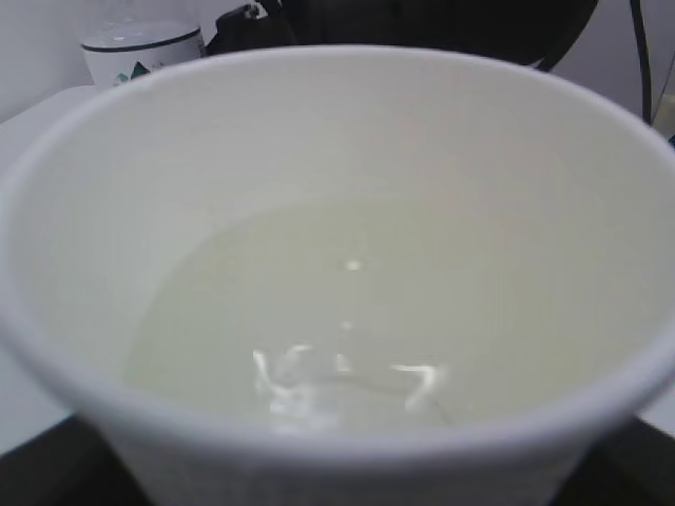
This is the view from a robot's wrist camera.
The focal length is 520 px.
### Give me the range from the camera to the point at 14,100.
About 55.5 centimeters from the camera.

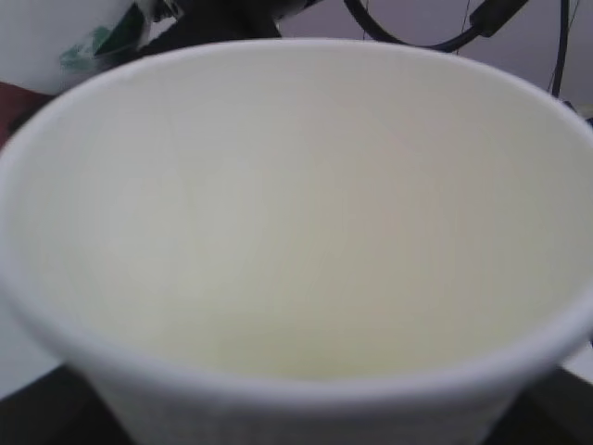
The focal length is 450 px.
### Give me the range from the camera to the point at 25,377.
About 22.3 centimeters from the camera.

